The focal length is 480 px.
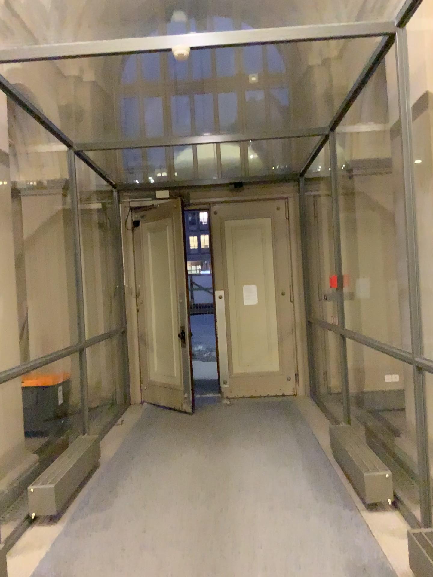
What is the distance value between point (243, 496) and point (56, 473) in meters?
1.43

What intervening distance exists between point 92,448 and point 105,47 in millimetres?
3220

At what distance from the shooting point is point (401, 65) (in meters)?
3.06

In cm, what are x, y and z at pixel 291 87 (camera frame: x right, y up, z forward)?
(63, 163, 401)

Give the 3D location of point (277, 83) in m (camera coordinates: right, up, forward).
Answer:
(0.50, 1.62, 3.91)

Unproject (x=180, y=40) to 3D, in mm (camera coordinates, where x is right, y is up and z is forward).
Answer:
(-220, 1516, 3006)

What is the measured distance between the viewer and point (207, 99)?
424 cm

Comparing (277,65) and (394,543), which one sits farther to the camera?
(277,65)

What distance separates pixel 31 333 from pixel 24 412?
2.70 feet

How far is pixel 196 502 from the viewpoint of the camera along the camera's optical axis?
3.56 metres

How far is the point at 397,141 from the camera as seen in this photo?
2988mm

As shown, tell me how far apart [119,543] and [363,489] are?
172 cm

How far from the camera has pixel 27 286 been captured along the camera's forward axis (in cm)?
455

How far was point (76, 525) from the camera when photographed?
3311 millimetres

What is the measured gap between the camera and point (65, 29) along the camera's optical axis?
298 centimetres

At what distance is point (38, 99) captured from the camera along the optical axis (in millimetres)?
3836

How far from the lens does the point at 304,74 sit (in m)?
3.77

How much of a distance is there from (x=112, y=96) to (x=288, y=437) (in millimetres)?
3646

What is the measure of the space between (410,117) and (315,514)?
2.72 metres
